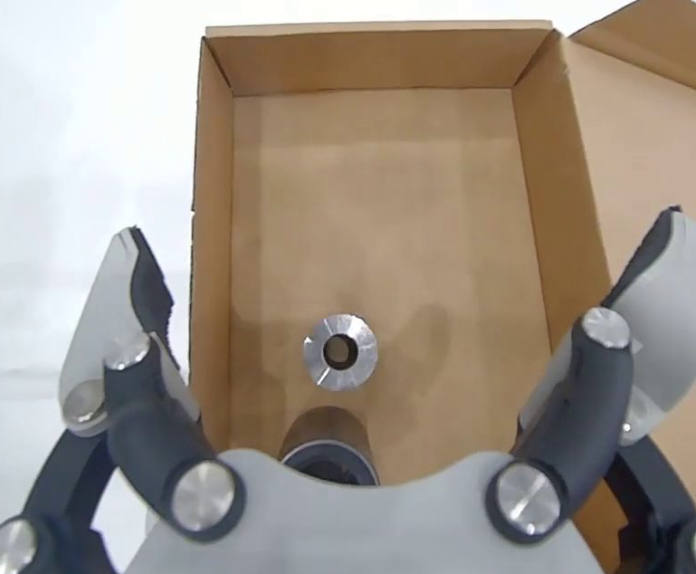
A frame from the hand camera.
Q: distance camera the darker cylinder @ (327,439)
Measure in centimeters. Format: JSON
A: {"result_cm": 21.1}
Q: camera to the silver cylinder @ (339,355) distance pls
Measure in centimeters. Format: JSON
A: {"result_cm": 25.2}
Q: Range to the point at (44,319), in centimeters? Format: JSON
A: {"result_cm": 28.7}
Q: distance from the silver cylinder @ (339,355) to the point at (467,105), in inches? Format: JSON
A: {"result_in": 7.4}
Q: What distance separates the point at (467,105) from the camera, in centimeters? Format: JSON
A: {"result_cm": 28.2}
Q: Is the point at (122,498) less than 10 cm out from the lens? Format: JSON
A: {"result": false}
